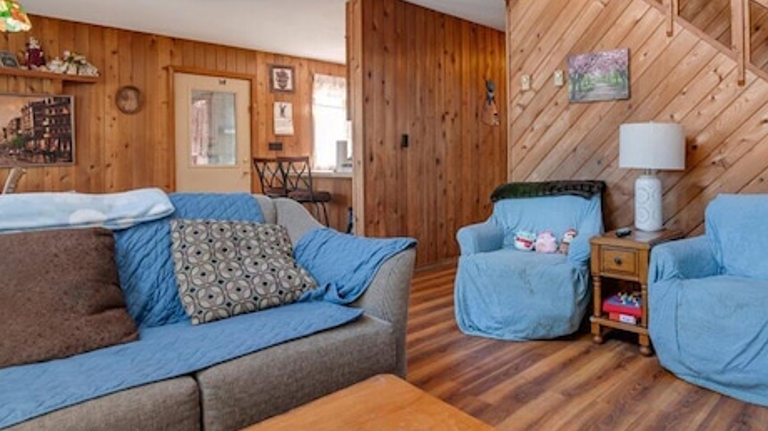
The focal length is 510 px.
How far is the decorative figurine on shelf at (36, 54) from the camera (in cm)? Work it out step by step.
Edges: (33, 35), (32, 69)
Real span ≈ 31.1 cm
Apparent span = √((33 − 32)² + (69 − 35)²) = 34 px
Distance from the camera = focal length × real span / apparent span = 510 × 31.1 / 34 = 466.5 cm
